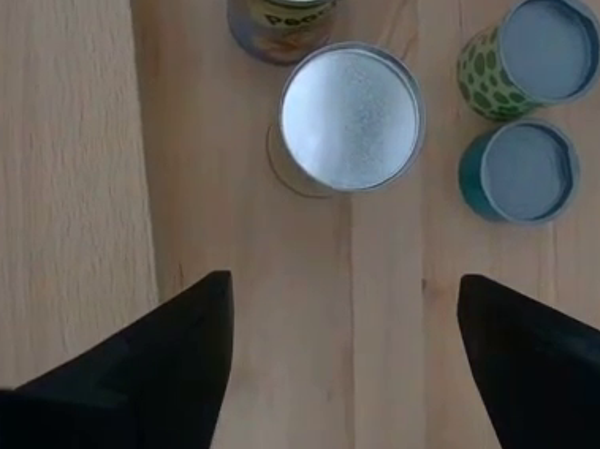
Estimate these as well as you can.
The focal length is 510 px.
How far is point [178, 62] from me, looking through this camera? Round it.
12 inches.
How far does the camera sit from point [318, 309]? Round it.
13 inches.
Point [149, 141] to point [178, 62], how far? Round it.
2 inches.
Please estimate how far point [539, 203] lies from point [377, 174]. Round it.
5 inches.
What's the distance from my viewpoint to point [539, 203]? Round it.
12 inches.
